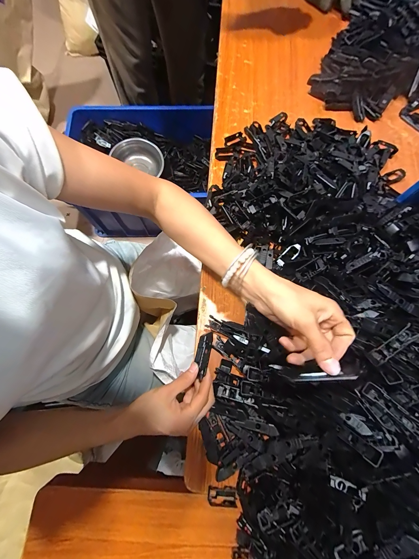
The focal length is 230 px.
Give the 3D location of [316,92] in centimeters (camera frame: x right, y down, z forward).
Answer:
(24.7, -43.3, 52.6)

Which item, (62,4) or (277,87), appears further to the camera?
(62,4)

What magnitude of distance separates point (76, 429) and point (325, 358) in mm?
312

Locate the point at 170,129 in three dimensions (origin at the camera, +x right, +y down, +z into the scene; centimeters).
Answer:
(-16.7, -63.5, 96.2)

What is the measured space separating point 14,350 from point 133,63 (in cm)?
103.3

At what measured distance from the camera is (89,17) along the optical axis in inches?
46.56

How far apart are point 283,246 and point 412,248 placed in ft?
0.601

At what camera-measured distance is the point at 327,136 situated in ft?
1.512

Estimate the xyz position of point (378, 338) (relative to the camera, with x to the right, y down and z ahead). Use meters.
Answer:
(0.229, 0.081, 0.308)

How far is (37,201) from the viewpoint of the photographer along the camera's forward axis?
201mm

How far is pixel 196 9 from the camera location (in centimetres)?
75.0

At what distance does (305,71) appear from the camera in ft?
1.799

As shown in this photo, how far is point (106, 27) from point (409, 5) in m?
0.826

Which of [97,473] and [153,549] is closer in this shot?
[153,549]

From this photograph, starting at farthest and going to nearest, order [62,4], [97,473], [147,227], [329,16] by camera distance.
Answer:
[62,4] → [147,227] → [329,16] → [97,473]

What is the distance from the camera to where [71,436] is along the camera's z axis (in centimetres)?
28.3

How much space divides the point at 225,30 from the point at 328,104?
1.106 feet

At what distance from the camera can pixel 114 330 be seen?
35.8 cm

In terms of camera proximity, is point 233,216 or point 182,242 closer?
point 182,242

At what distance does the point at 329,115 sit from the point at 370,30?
208 millimetres

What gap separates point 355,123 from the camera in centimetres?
50.5

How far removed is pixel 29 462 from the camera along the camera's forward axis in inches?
11.36

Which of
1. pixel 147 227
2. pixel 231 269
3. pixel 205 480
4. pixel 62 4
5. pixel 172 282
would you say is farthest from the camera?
pixel 62 4
